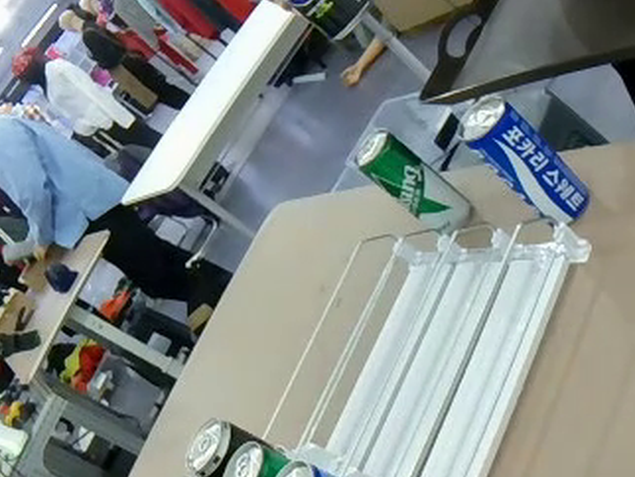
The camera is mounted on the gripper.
Would you mind estimating how wide the can @ (497, 131) is, in centimeters? Tell me briefly.
4.9 cm
How far is the rack @ (423, 387) to the can @ (497, 131), in centimeters? Tell me briefly.
Close to 24.2 cm.
Camera distance of the can @ (497, 131), in centimeters? Tell me briefly.
Maybe 57.9 cm.
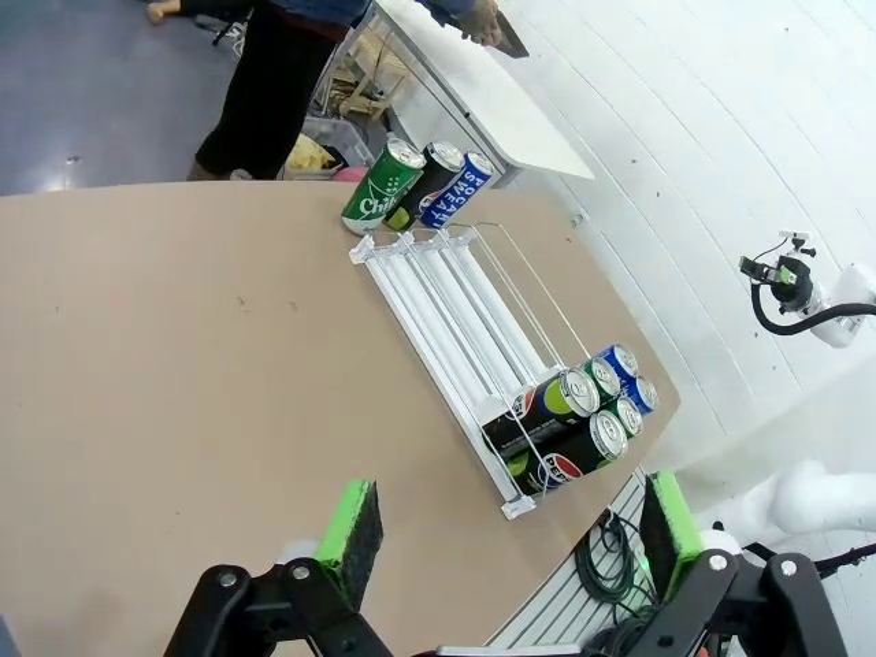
Would you mind estimating how wide the black zero-sugar can @ (561, 404) is, in centimeters? Tell me briefly.
5.6 cm
How far is the rack @ (479, 338) to the black zero-sugar can @ (561, 404), in centimeters? Tell me briefly.
Close to 20.8 cm.
Camera distance of the black zero-sugar can @ (561, 404), in centimeters? Tell me briefly.
Maybe 48.7 cm.
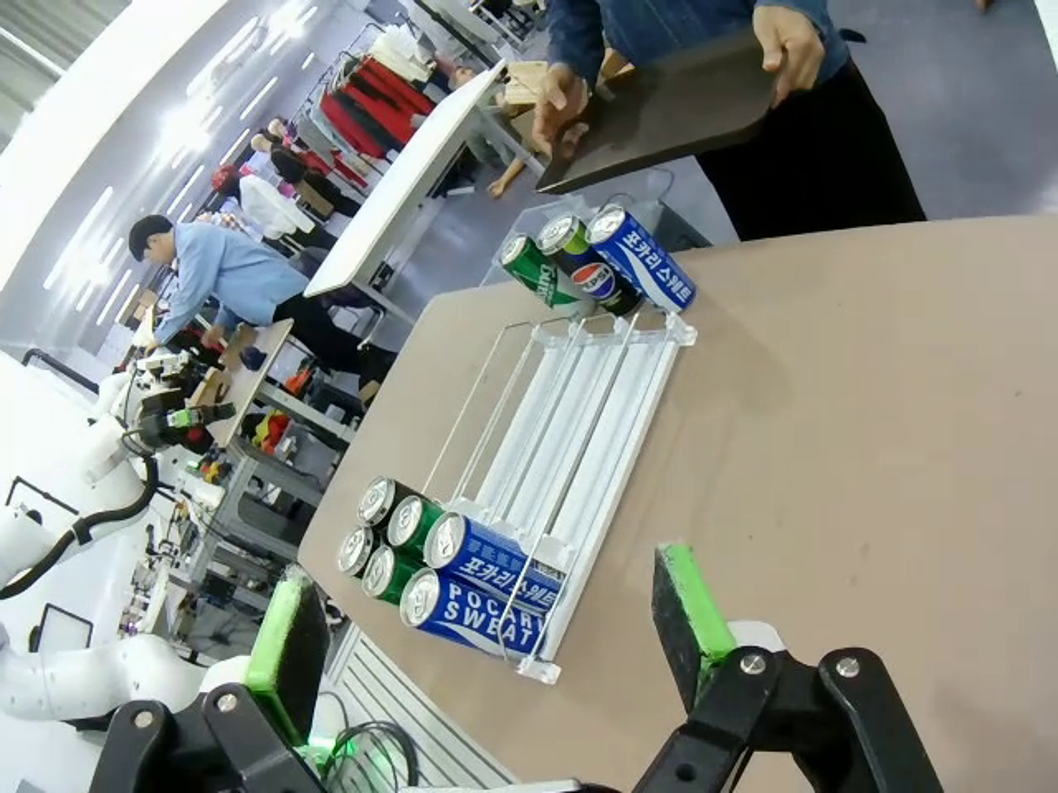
How far is the rack @ (546, 474) to the can @ (619, 235), in centimeters? Tell me briefly.
Close to 26.6 cm.
Camera distance of the rack @ (546, 474), in centimeters? Tell me briefly.
Maybe 65.7 cm.
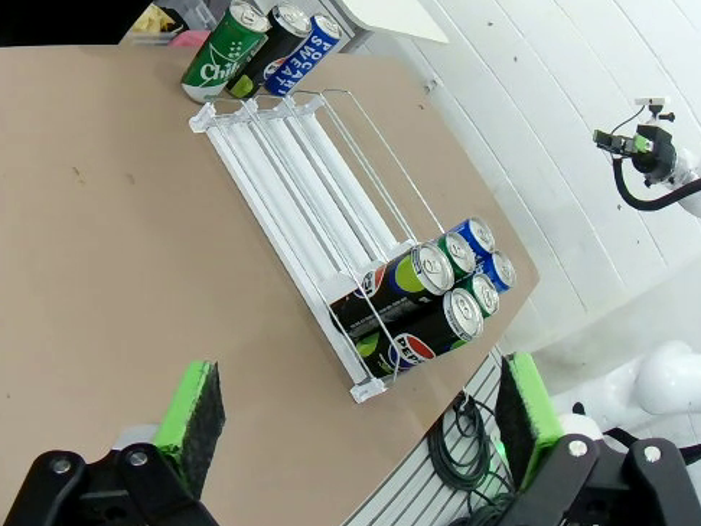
How far is the rack @ (322, 205) to the can @ (240, 35), in centimeters? Tell me briefly.
Close to 24.1 cm.
Camera distance of the can @ (240, 35), in centimeters? Tell me briefly.
Maybe 56.1 cm.
